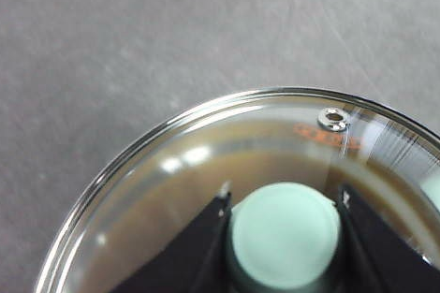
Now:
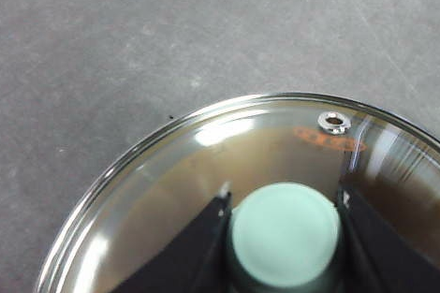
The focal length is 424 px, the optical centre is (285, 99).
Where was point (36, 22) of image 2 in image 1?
[15, 49]
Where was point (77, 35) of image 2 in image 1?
[56, 59]
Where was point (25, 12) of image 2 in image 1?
[5, 38]
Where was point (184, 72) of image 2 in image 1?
[164, 93]
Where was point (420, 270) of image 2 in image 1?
on the gripper
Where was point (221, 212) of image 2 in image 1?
on the gripper
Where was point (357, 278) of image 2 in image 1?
on the gripper
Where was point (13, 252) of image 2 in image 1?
out of view
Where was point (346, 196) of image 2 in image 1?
on the gripper
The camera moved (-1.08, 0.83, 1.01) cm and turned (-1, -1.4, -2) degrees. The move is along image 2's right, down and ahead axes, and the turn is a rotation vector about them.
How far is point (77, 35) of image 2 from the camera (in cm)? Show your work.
In image 1: (56, 59)
Lens distortion: small
With the camera's turn undone = (56, 59) rotated by (1, 1.4, 2) degrees = (70, 44)
Parallax in y = 44 − 35 = 9 px, too small to triangulate
Estimated depth ≈ 40.8 cm
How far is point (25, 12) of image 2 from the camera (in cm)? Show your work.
In image 1: (5, 38)
Lens distortion: small
With the camera's turn undone = (5, 38) rotated by (1, 1.4, 2) degrees = (21, 22)
Parallax in y = 22 − 12 = 10 px
Pixels from centre = 22 − 99 = -77 px
Depth = (focal length × move down − pixels from centre × move ahead) / parallax = (424 × 0.83 − (-77) × 1.01) / 10 = (351.92 − (-77.77)) / 10 = 429.69 / 10 = 43.0 cm
